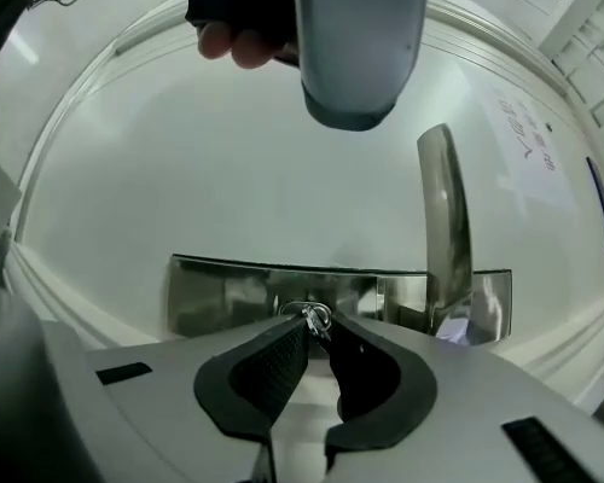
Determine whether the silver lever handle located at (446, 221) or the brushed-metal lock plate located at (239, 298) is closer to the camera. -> the silver lever handle
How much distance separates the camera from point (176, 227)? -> 162 mm
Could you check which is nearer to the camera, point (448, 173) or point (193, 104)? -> point (448, 173)
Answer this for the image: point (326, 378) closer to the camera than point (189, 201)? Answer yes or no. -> yes
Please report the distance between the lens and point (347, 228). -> 148 mm
